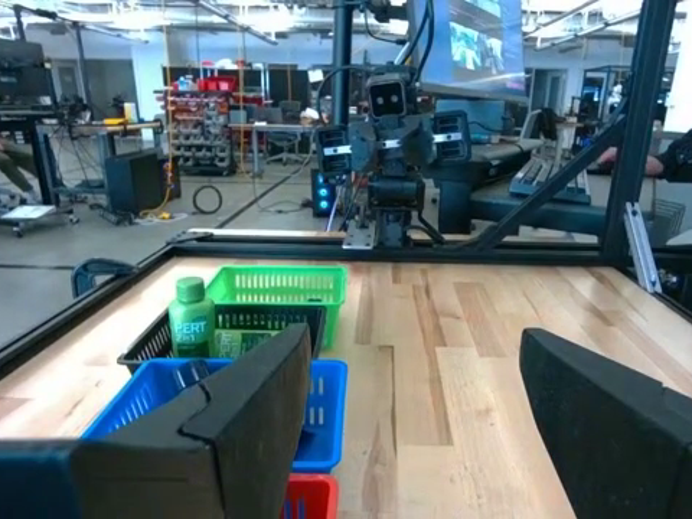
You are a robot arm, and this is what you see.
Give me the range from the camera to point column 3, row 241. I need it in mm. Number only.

2439

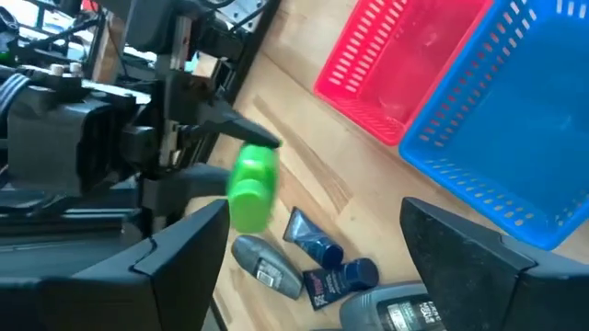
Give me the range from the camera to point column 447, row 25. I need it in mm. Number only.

273

